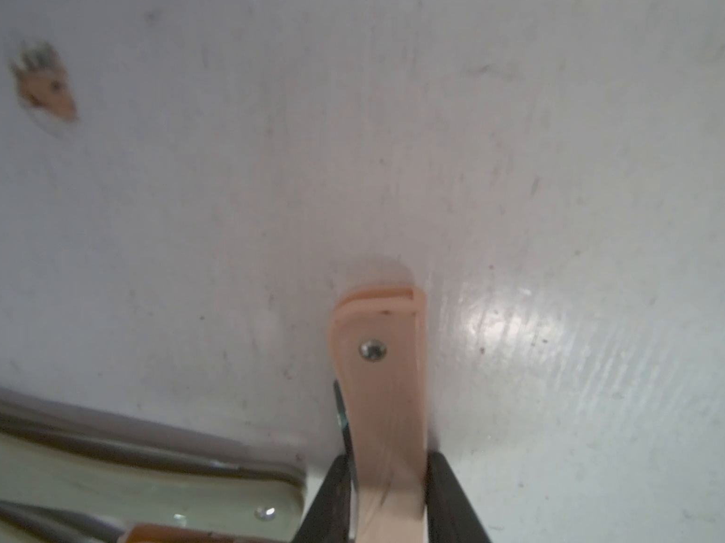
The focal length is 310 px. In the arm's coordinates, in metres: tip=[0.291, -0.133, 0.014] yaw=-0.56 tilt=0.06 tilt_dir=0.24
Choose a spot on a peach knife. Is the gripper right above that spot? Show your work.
Peach knife: at (383, 408)
Spot straight below the gripper: (363, 452)
Error right in the image ≈ 0.004 m
Error up in the image ≈ 0.029 m
Image right, in the arm's axes = (cos(yaw), sin(yaw)) = (cos(-0.56), sin(-0.56)) = (0.847, -0.531)
Image up, in the arm's axes = (-sin(yaw), cos(yaw)) = (0.531, 0.847)
Move = error right × image right + error up × image up = 0.004 × (0.847, -0.531) + 0.029 × (0.531, 0.847) = (0.019, 0.022) m
Target = tip + move = (0.291, -0.133) + (0.019, 0.022) = (0.310, -0.111) m
Distance to move = √(0.019² + 0.022²) = 0.029 m
Lined up (within 0.02 m)? 0.029 ≥ 0.02, so no
